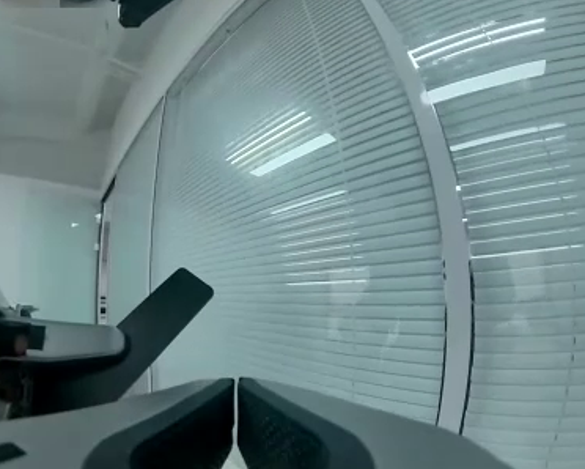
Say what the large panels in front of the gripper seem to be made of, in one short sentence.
They seem to be made of glass.

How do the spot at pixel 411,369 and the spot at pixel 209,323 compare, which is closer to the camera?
the spot at pixel 411,369

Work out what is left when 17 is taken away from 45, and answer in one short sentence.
Taking 17 away from 45 leaves 28.

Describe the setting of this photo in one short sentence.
It is an indoor room that looks like an office, with glass partitions.

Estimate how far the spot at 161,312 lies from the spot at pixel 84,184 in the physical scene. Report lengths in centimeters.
341.8 centimetres

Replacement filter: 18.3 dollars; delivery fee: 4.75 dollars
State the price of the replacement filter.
18.3 dollars

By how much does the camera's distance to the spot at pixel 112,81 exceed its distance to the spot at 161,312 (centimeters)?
192.1 centimetres

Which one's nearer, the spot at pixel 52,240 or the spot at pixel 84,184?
the spot at pixel 52,240

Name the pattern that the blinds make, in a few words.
Thin horizontal stripes

